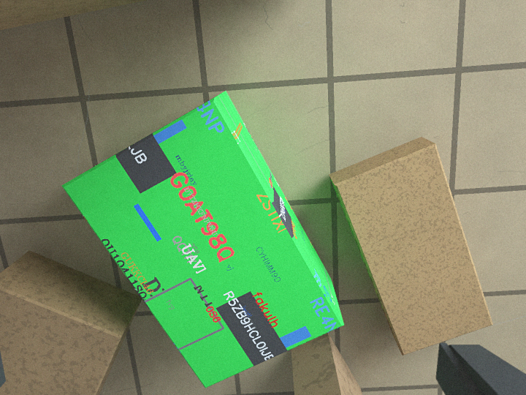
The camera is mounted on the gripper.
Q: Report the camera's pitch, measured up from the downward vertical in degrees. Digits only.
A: 17
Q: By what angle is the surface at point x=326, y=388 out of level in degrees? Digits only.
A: 90
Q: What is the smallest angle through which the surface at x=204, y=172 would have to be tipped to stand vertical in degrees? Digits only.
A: 90
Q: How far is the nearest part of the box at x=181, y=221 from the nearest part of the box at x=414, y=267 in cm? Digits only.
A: 1.6
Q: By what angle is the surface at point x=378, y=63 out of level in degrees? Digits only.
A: 0
